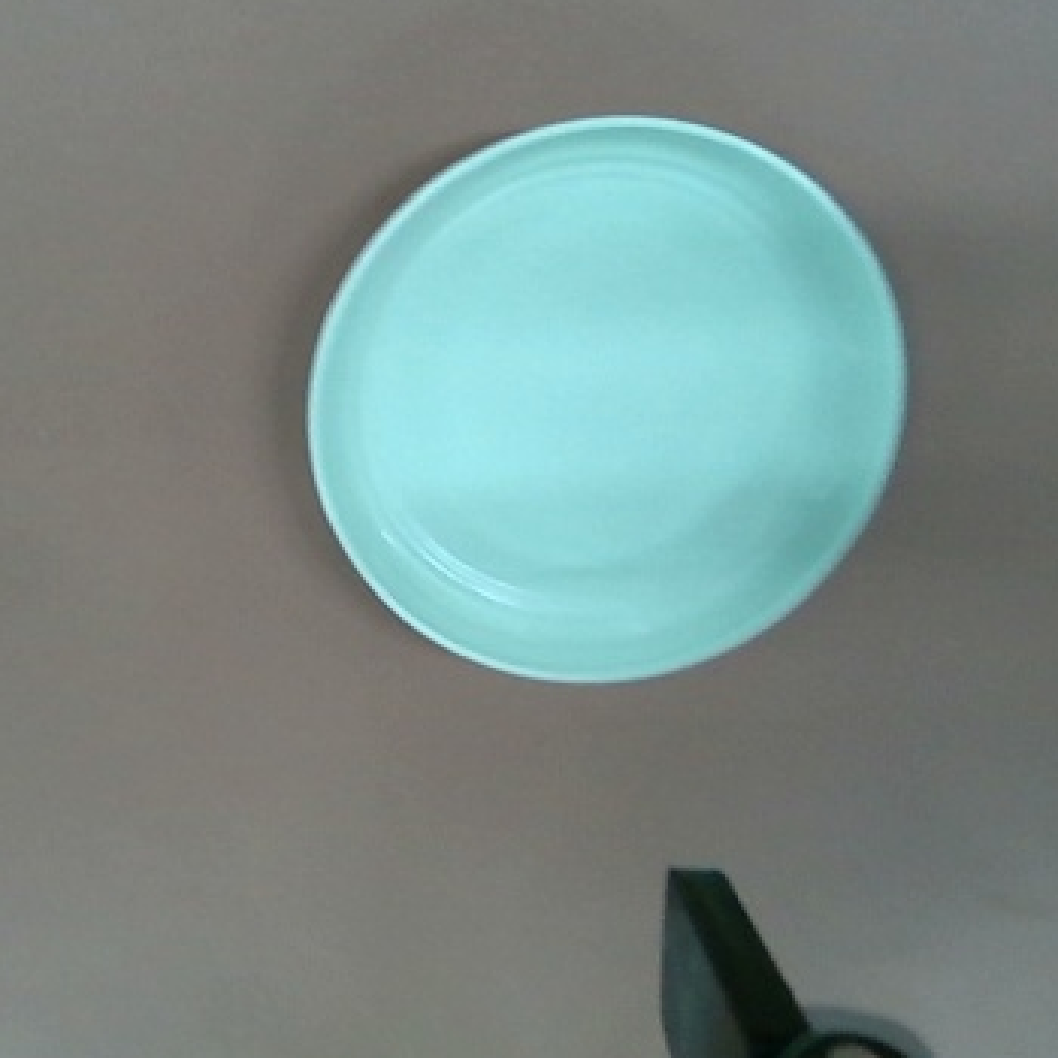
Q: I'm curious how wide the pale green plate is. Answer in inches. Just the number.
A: 7.8
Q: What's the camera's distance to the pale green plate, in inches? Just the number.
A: 16.1
